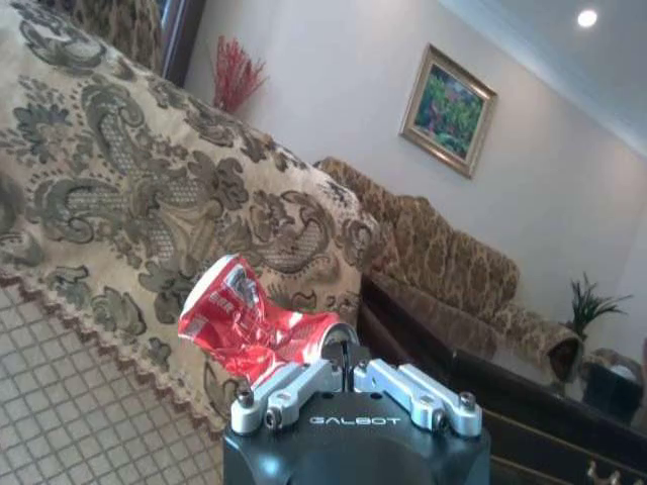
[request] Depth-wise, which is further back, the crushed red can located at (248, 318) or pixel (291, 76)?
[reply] pixel (291, 76)
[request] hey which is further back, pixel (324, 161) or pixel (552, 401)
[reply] pixel (324, 161)
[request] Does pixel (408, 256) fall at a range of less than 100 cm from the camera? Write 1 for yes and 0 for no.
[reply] 0
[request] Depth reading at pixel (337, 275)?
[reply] about 45.9 cm
